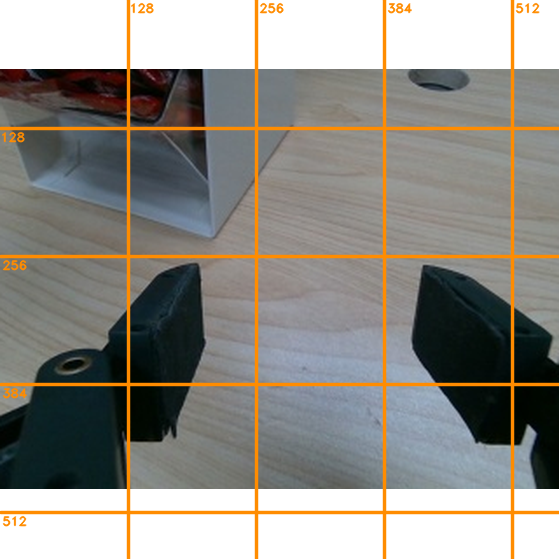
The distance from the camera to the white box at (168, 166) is 24.9 centimeters.
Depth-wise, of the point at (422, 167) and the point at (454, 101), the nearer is the point at (422, 167).
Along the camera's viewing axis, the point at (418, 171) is 24.4 centimeters out.
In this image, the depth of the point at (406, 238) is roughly 20.9 centimeters.
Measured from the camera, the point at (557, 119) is 27.8 centimeters away.
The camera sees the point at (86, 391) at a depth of 6.0 centimeters.
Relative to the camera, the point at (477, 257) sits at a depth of 20.0 centimeters.
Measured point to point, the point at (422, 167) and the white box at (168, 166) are 16.5 centimeters apart.
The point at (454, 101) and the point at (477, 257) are 16.2 centimeters apart.
